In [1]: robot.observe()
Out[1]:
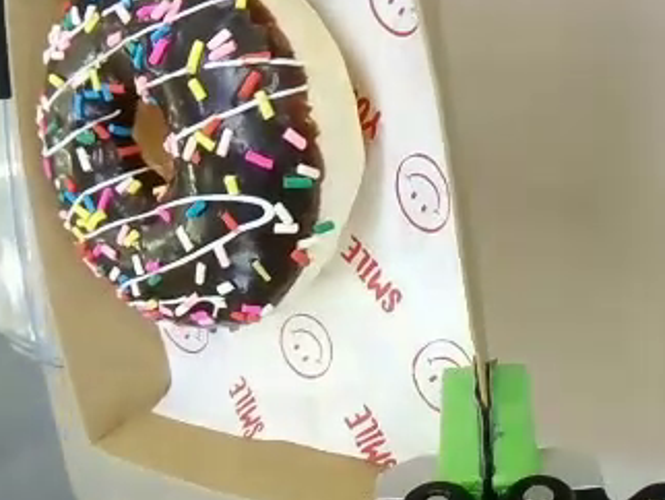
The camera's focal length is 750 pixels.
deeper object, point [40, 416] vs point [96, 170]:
Point [40, 416].
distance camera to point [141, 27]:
17.2 centimetres.
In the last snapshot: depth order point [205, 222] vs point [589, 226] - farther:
Point [589, 226].
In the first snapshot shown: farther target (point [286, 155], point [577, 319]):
Point [577, 319].
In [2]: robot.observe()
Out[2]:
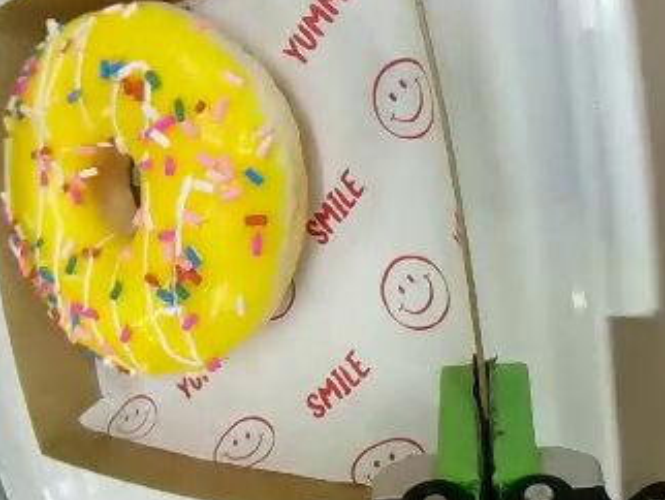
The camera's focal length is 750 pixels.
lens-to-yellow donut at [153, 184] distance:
16.6 centimetres.
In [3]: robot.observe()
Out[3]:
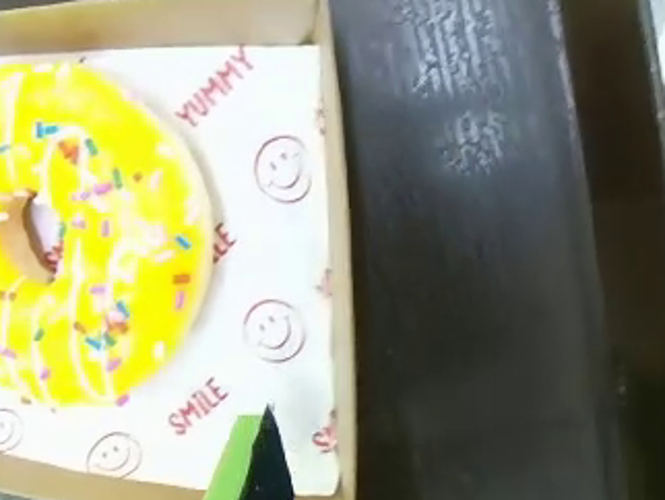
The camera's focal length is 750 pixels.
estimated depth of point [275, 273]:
20.3 centimetres.
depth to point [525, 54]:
19.8 centimetres.
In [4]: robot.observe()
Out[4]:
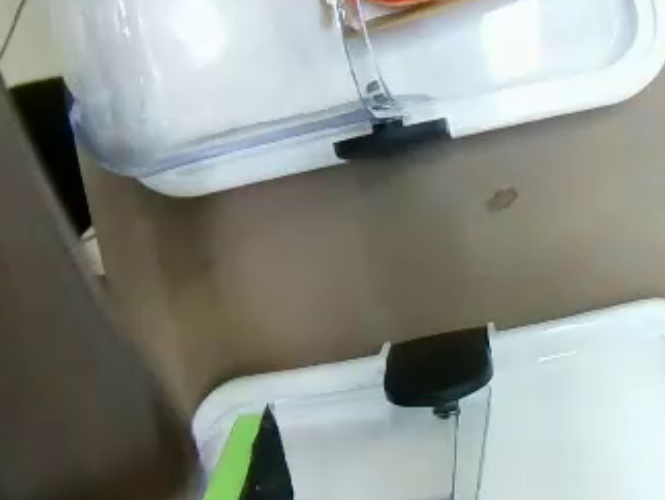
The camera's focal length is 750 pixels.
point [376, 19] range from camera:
36.3 centimetres.
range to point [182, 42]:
40.0 centimetres.
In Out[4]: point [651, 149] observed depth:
37.4 centimetres.
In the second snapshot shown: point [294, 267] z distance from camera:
17.5 centimetres.
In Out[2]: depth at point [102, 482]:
33.0 centimetres.
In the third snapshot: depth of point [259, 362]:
20.7 centimetres.
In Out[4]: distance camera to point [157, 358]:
44.7 centimetres.
